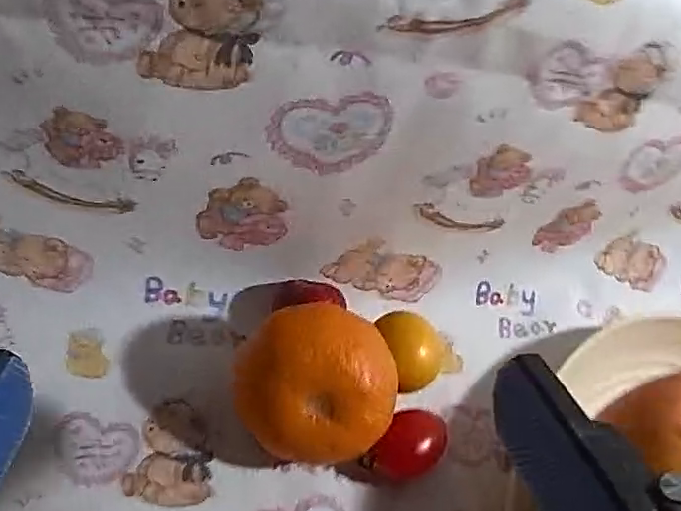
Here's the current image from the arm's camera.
(1) If arms enter from the left and right edges of the photo and the nearer arm always does the grasp, should the right arm take the plate located at (x=653, y=348)?
a: yes
b: no
Solution: a: yes
(2) Taking x to grow rightward, would the offset dx = x_centre - x_object for the plate located at (x=653, y=348) be negative or positive?
a: negative
b: positive
Solution: a: negative
